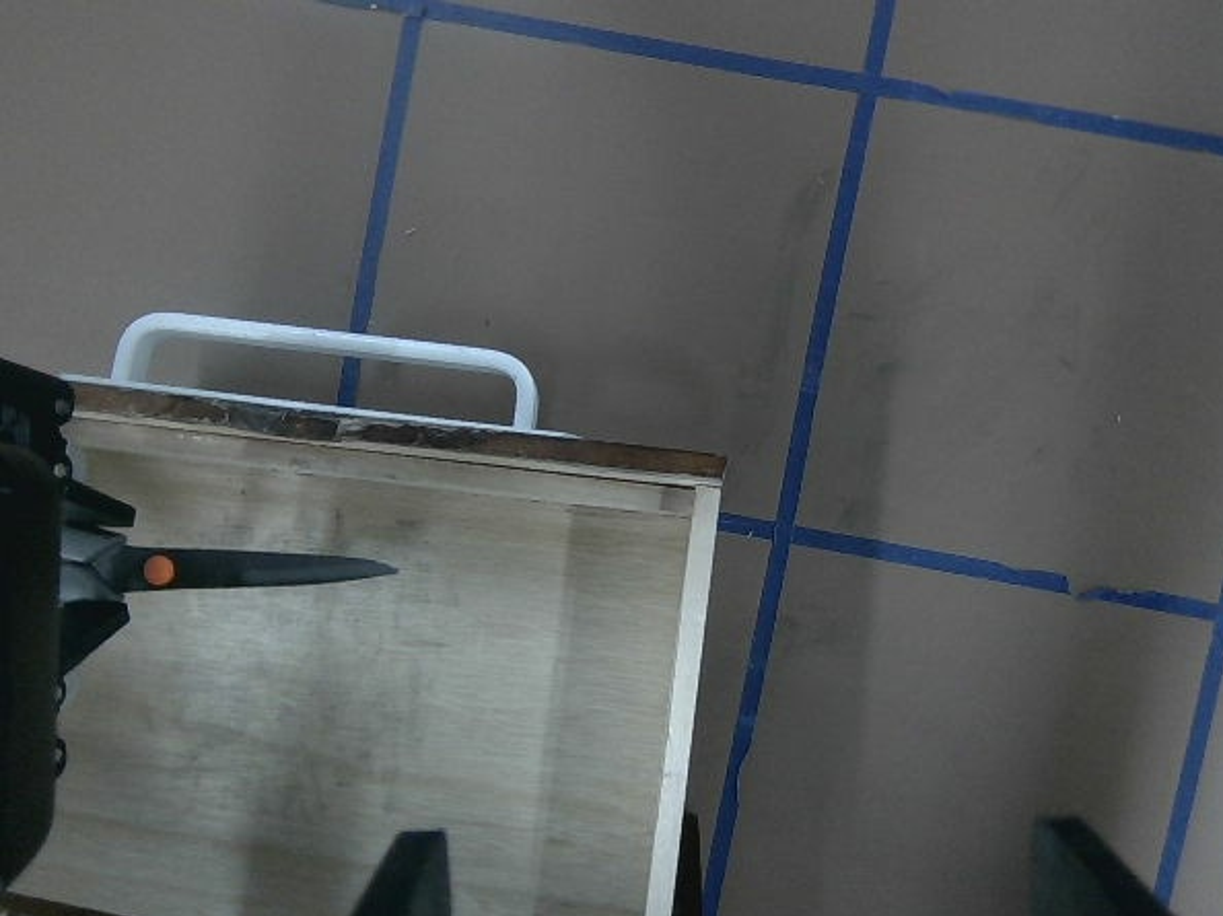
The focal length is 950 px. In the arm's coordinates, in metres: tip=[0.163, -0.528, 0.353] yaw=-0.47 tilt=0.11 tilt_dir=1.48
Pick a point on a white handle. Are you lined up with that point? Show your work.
White handle: pixel (138, 340)
Spot straight below the gripper: (714, 605)
Gap right in the image ≈ -0.228 m
Gap up in the image ≈ 0.126 m
Image right, in the arm's axes = (cos(yaw), sin(yaw)) = (cos(-0.47), sin(-0.47)) = (0.892, -0.453)
Image up, in the arm's axes = (-sin(yaw), cos(yaw)) = (0.453, 0.892)
Move = gap right × image right + gap up × image up = -0.228 × (0.892, -0.453) + 0.126 × (0.453, 0.892) = (-0.146, 0.216) m
Target = tip + move = (0.163, -0.528) + (-0.146, 0.216) = (0.017, -0.312) m
Distance to move = √((-0.146)² + 0.216²) = 0.261 m
Lined up (within 0.02 m)? 0.261 ≥ 0.02, so no
